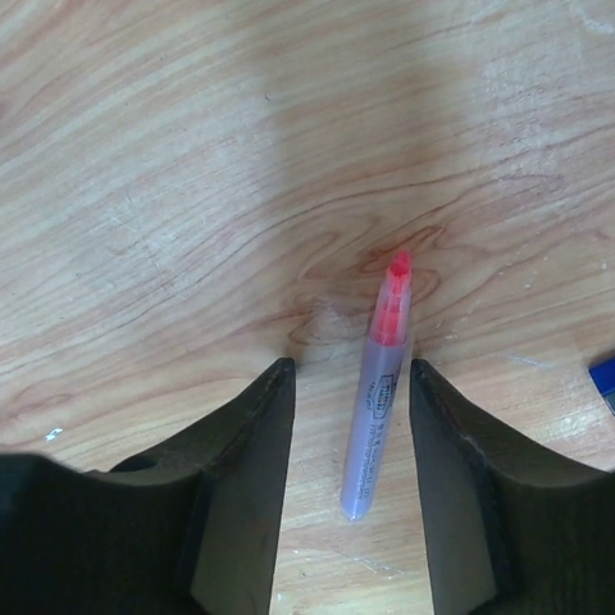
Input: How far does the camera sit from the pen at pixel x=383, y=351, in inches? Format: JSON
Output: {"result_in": 5.3}
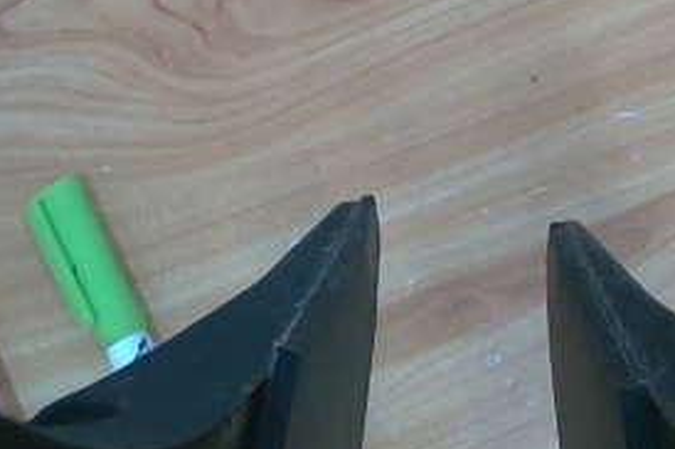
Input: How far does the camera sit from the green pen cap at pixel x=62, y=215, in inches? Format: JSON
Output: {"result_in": 8.7}
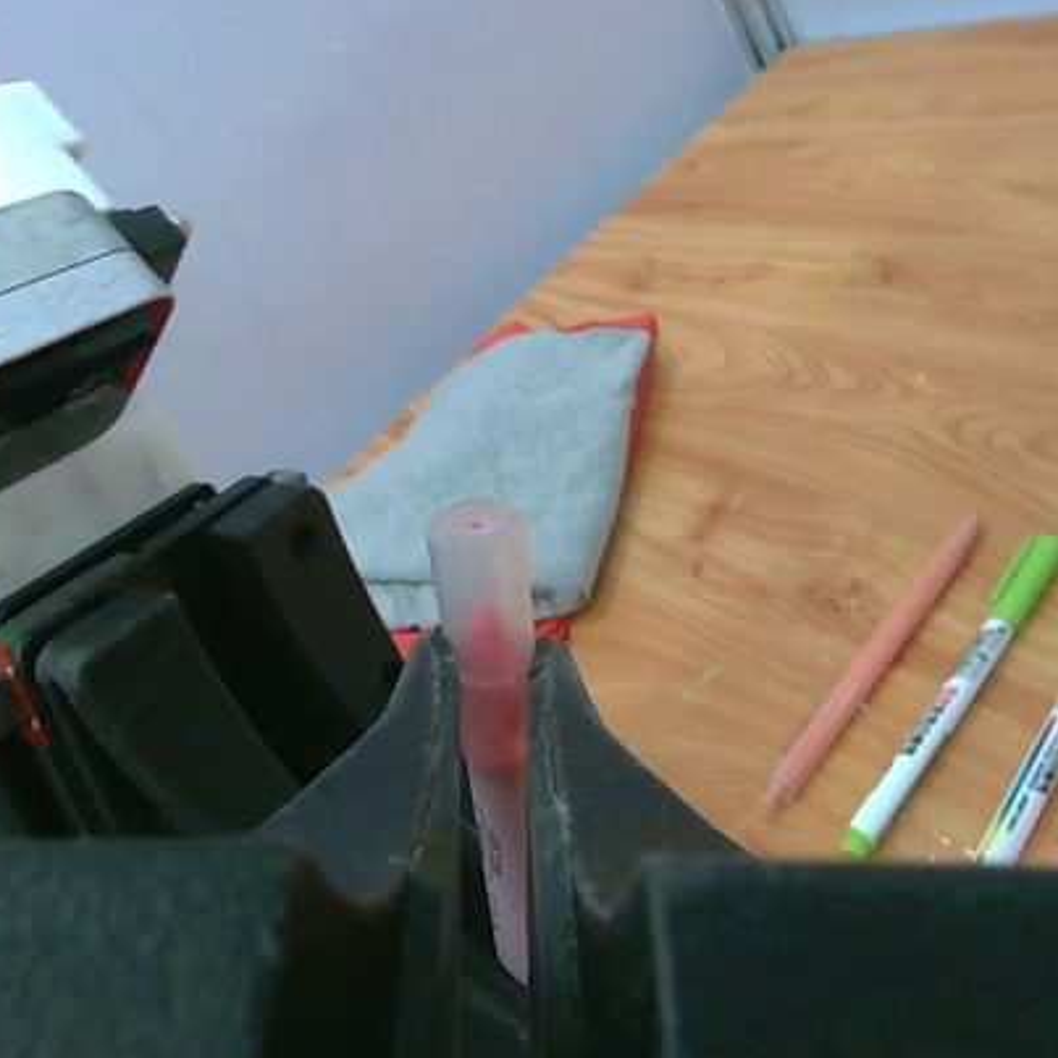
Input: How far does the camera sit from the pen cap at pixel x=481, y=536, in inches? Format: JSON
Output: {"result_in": 5.2}
